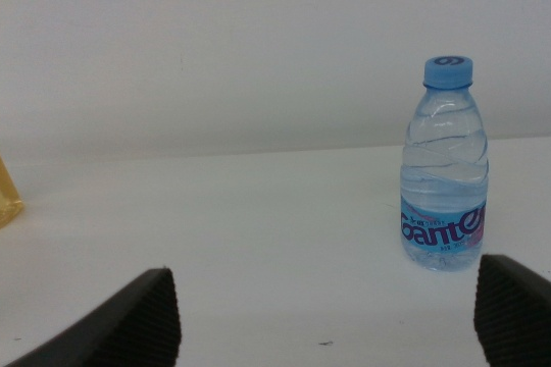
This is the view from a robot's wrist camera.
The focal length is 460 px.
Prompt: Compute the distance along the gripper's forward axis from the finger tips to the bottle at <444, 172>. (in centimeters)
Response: About 21.2 cm

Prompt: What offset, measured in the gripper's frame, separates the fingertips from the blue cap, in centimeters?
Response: Right 8.4 cm, up 3.8 cm, forward 21.4 cm

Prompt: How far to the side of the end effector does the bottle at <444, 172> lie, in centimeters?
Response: Right 8.9 cm

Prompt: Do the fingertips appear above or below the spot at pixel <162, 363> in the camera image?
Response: Above

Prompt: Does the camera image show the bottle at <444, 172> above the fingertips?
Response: Yes

